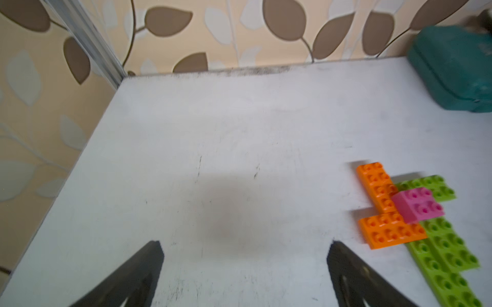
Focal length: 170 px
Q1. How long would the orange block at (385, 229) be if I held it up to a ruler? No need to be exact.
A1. Around 6 cm.

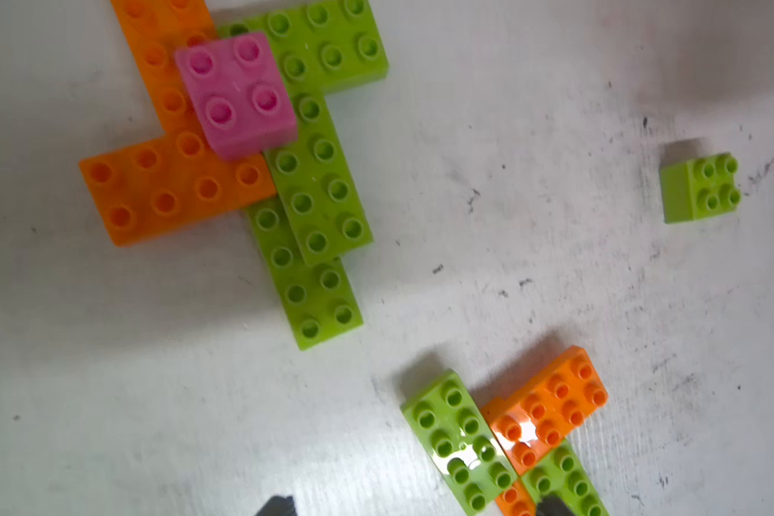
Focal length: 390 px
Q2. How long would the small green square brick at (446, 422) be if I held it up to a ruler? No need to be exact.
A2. Around 6 cm.

